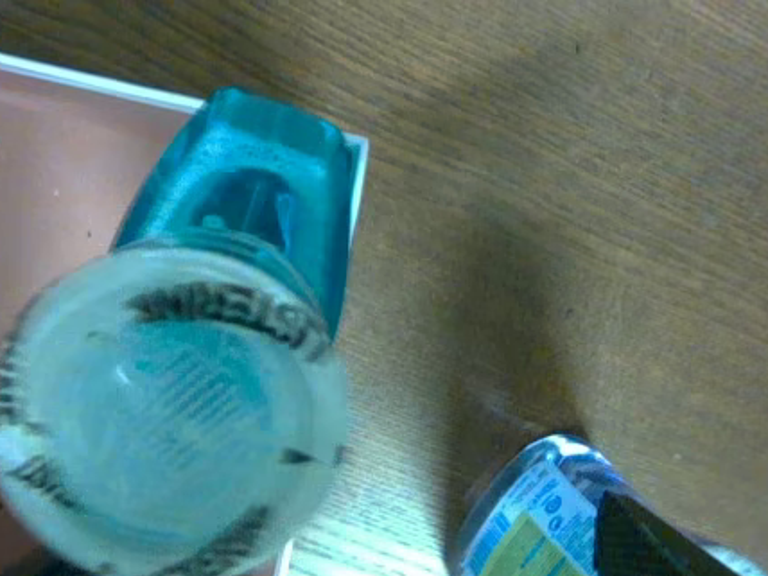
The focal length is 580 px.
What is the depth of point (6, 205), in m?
0.21
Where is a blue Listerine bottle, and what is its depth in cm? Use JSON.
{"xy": [169, 420], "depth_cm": 4.9}
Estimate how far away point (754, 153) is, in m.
0.24
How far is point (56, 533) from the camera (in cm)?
5.0
